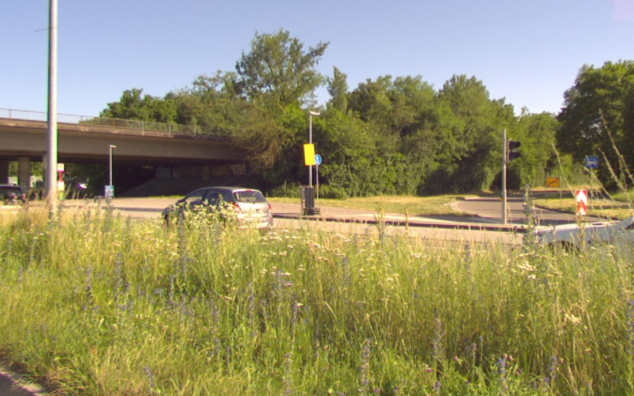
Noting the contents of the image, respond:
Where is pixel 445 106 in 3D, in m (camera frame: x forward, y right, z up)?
(64.95, 14.81, 10.30)

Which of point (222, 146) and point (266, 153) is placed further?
point (266, 153)

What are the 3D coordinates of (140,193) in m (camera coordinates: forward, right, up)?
(81.20, -24.38, 0.67)

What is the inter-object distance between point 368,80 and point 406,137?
8.48 m

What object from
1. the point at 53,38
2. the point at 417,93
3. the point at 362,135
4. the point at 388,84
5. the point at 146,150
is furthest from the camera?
the point at 388,84

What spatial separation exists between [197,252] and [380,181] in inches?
2033

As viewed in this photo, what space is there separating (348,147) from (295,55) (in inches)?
445

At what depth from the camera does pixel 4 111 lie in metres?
46.8

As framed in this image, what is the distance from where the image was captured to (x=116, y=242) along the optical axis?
882 cm

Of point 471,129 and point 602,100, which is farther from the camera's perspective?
point 471,129

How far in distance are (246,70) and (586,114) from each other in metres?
35.6

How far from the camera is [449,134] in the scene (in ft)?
211

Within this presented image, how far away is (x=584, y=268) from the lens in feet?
27.4

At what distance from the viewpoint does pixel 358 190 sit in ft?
185

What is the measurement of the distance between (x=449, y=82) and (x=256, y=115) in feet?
109

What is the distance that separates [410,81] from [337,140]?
61.9 feet

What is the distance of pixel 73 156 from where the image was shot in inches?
2370

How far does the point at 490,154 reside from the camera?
2912 inches

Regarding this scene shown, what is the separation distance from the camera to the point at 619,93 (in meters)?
55.8

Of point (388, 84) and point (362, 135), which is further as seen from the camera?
point (388, 84)

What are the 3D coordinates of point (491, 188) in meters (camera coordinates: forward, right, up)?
(77.72, 24.02, 1.30)

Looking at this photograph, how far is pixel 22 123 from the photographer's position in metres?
48.4

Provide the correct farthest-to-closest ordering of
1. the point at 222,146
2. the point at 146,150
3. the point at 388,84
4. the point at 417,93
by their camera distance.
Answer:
the point at 388,84, the point at 417,93, the point at 222,146, the point at 146,150
